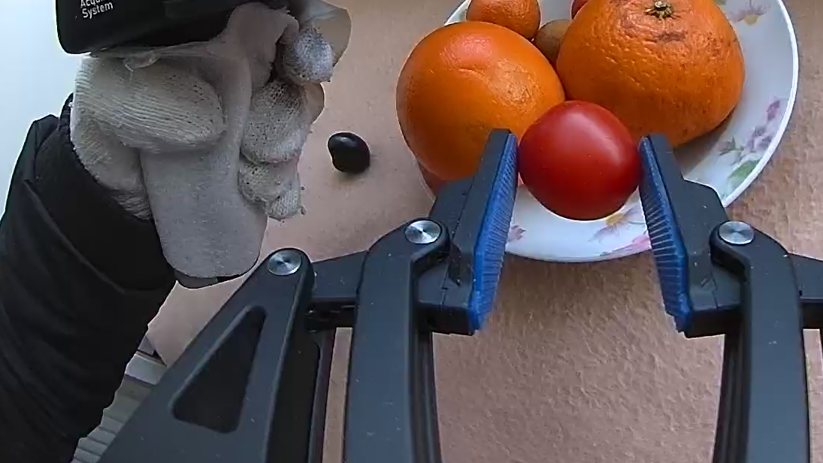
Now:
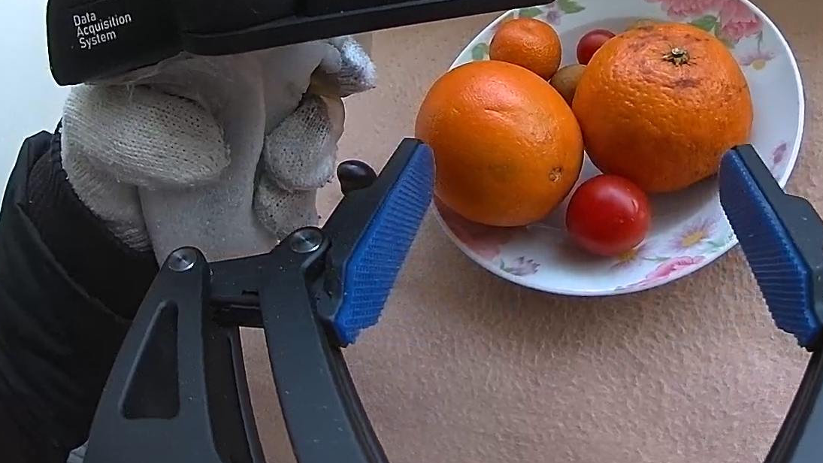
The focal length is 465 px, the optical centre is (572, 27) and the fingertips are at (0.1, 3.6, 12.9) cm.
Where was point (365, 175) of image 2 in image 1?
[356, 146]
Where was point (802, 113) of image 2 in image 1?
[796, 70]
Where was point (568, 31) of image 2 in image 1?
out of view
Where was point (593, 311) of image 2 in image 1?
[582, 279]
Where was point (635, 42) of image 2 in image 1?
out of view
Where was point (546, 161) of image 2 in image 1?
[524, 121]
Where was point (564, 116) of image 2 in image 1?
[544, 75]
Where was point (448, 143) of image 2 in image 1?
[424, 104]
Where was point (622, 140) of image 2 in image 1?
[604, 97]
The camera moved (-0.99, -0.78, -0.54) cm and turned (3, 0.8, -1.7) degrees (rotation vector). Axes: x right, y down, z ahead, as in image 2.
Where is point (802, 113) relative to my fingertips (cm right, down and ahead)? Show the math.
In image 1: (796, 70)
Lens distortion: too large to triangulate
Depth ≈ 16.9 cm
Right of the camera ≈ 9.3 cm
Down from the camera ≈ 3.5 cm
From the fingertips = (right, down, depth) - fingertips = (9.3, 3.5, 16.9) - (0.1, 3.6, 12.9) = (9.2, -0.1, 4.0) cm
Between the fingers? no
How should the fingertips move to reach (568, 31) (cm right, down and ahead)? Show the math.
In image 1: out of view, so can't triangulate
Depth ≈ 26.6 cm
Right of the camera = (x - centre x) × depth / focal length = (568 - 572) × 26.6 / 465 = -0.2 cm
Down from the camera = (y - centre y) × depth / focal length = (31 - 27) × 26.6 / 465 = 0.2 cm
From the fingertips = (right, down, depth) - fingertips = (-0.2, 0.2, 26.6) - (0.1, 3.6, 12.9) = (-0.3, -3.4, 13.7) cm
Between the fingers? no
